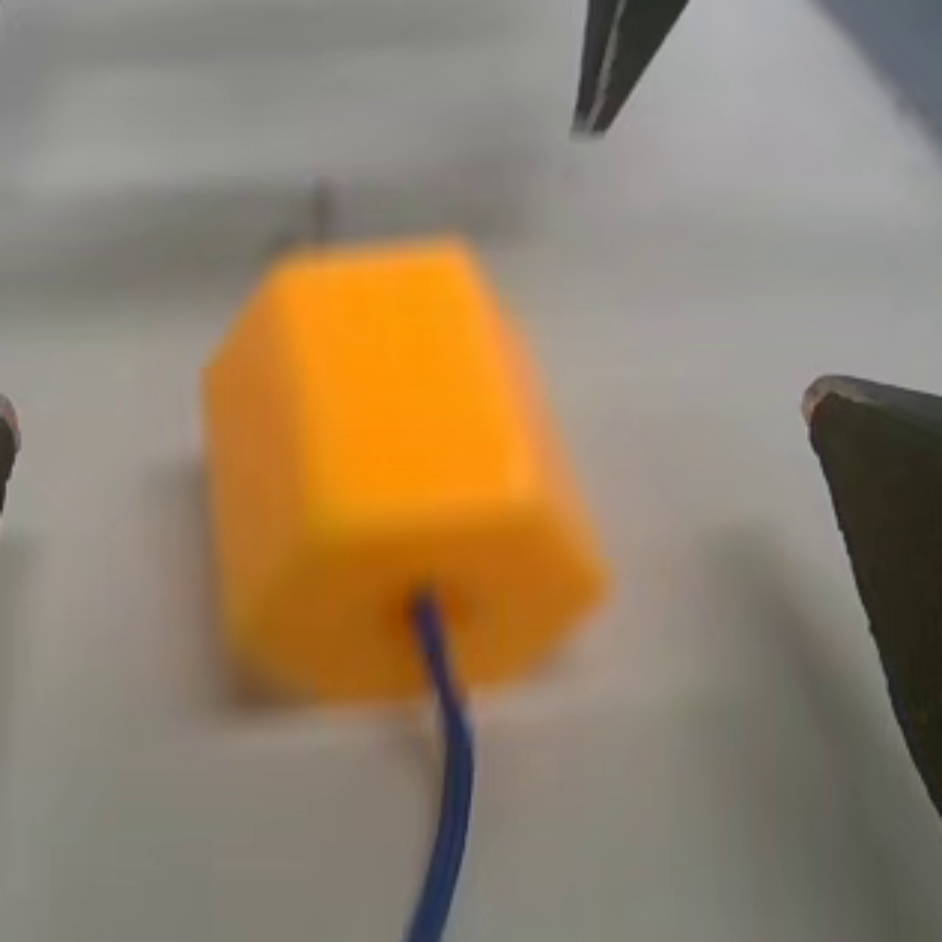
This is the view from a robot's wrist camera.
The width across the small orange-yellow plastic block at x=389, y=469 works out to 3.2 cm.
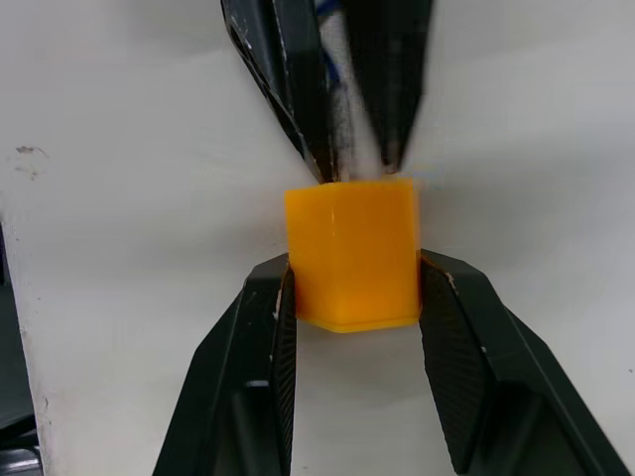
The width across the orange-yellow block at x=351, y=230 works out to 2.8 cm.
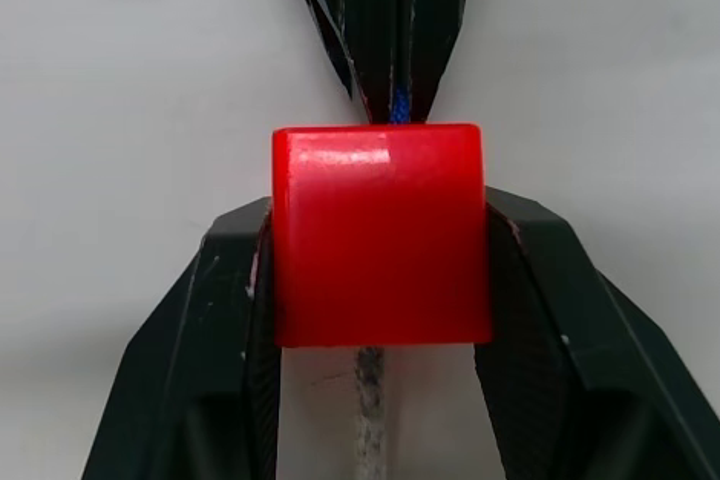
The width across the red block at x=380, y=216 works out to 2.8 cm.
